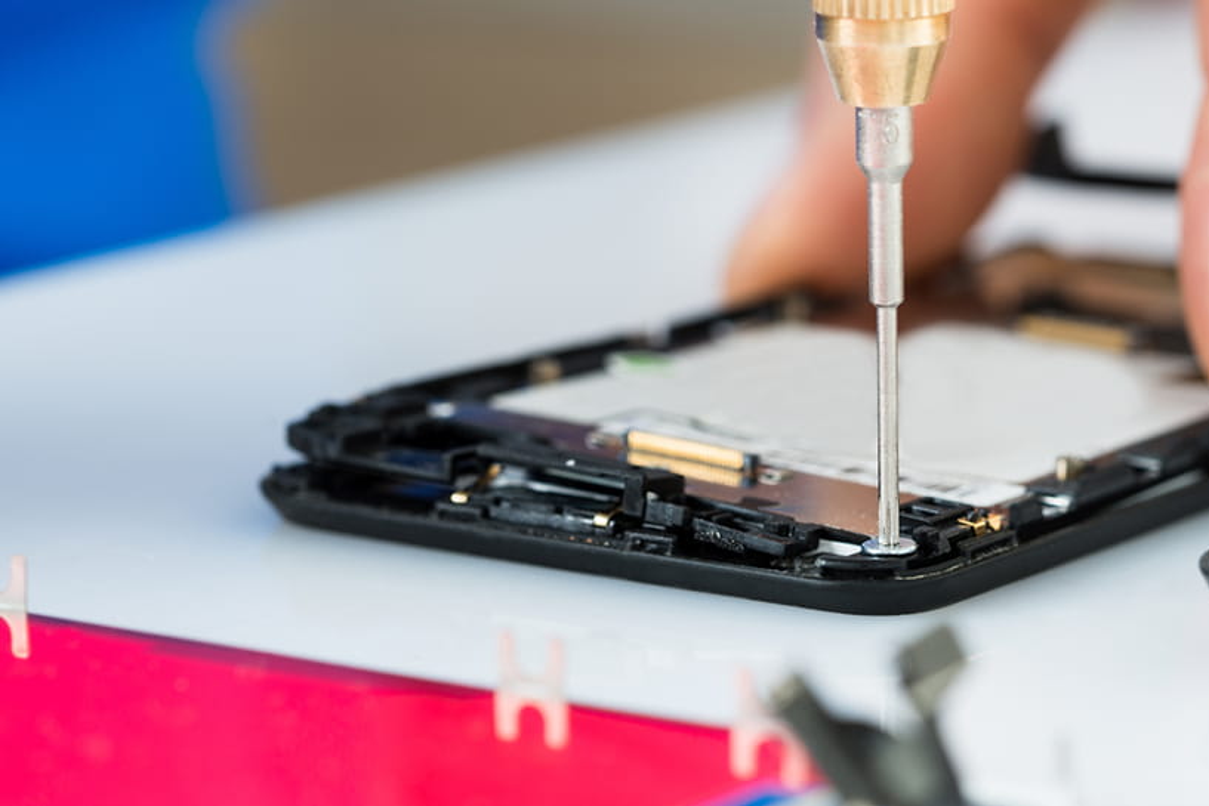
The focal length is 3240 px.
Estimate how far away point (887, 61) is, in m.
0.230
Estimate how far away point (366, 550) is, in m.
0.264
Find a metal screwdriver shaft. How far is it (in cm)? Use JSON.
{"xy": [885, 289], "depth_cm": 23.8}
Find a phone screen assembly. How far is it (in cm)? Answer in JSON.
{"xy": [790, 444], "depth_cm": 27.4}
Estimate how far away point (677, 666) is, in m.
0.238
